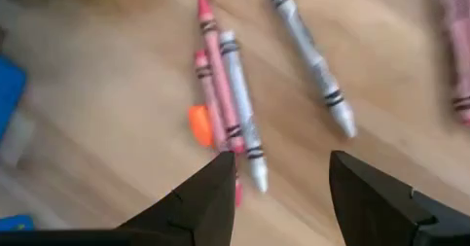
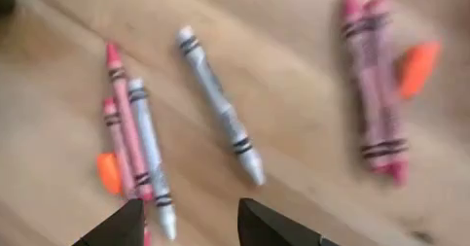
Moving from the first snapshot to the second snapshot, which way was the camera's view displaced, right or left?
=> right
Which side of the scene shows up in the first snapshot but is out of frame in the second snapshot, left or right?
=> left
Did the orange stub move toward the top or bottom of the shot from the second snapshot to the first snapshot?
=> top
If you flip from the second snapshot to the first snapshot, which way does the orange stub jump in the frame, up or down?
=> up
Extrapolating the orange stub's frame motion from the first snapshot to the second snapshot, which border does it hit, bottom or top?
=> bottom
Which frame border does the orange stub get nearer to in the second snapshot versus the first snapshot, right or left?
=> left
